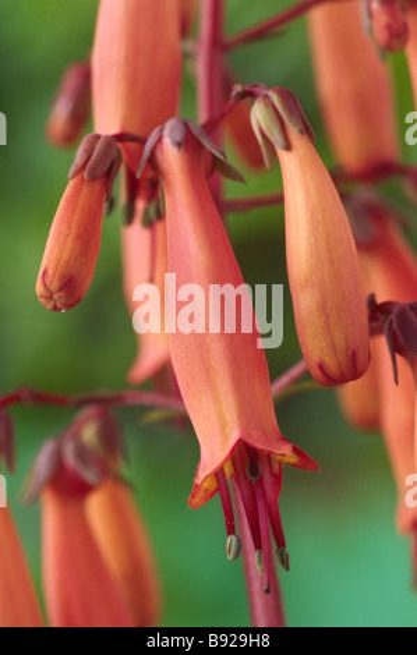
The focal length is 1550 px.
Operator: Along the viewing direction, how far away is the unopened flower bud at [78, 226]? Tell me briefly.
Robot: From the viewpoint of this photo, the unopened flower bud at [78, 226] is 0.174m away.
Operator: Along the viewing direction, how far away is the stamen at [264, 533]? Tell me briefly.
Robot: From the viewpoint of this photo, the stamen at [264, 533] is 0.176m away.
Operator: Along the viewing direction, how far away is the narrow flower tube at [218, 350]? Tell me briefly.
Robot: From the viewpoint of this photo, the narrow flower tube at [218, 350] is 0.174m away.
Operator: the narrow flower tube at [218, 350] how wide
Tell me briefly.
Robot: To fit around the narrow flower tube at [218, 350], the fingers should spread 0.010m.
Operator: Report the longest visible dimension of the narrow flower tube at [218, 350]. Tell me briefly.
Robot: The overall length of the narrow flower tube at [218, 350] works out to 0.054m.
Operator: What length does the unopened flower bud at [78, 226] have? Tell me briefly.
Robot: The object referred to as the unopened flower bud at [78, 226] is roughly 0.020m long.
